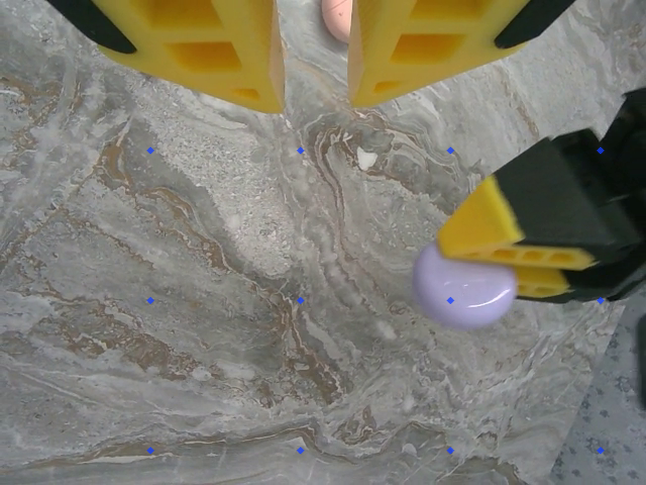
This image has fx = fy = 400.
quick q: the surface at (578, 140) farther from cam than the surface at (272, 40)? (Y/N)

Y

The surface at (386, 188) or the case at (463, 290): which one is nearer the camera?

case at (463, 290)

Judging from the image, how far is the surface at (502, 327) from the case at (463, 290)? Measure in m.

0.355

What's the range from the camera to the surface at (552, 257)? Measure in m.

0.174

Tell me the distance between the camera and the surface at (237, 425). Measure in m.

0.368

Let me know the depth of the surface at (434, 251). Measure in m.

0.195

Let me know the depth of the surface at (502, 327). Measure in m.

0.491

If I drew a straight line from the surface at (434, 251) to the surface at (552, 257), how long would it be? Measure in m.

0.051

